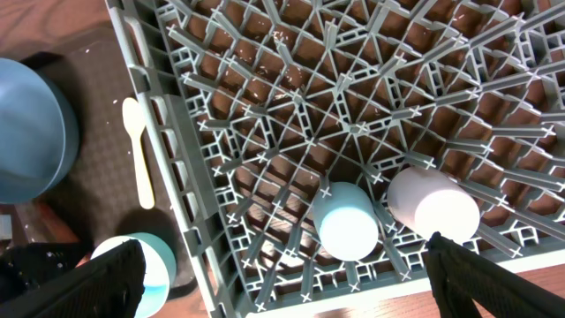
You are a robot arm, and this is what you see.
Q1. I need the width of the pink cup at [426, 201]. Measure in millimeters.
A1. 60

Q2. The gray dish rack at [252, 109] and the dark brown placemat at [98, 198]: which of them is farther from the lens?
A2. dark brown placemat

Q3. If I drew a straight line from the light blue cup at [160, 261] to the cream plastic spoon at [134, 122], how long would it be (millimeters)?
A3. 198

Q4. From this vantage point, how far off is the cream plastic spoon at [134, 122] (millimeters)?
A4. 406

